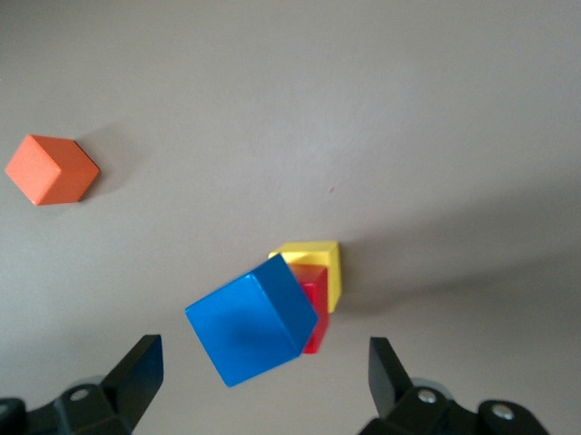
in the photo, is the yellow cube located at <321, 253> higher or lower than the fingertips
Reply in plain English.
In the photo, the yellow cube located at <321, 253> appears higher than the fingertips.

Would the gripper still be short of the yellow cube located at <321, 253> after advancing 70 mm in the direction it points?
yep

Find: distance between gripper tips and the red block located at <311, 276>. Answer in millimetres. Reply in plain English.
Straight-line range from the fingertips to the red block located at <311, 276>: 73 mm.

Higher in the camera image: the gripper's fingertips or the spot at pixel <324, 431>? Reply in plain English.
The gripper's fingertips are higher in the camera image.

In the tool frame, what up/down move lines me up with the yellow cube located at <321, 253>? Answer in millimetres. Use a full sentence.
The up/down move of the end effector in its own frame that lines it up with the yellow cube located at <321, 253> is 21 mm up.

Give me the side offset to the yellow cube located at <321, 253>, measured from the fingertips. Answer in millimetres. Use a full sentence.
With respect to the gripper tips, the lateral displacement of the yellow cube located at <321, 253> is 34 mm right.

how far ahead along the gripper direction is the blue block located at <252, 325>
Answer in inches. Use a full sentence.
The blue block located at <252, 325> lies ahead of the gripper tips, along the gripper axis, by 0.4 in.

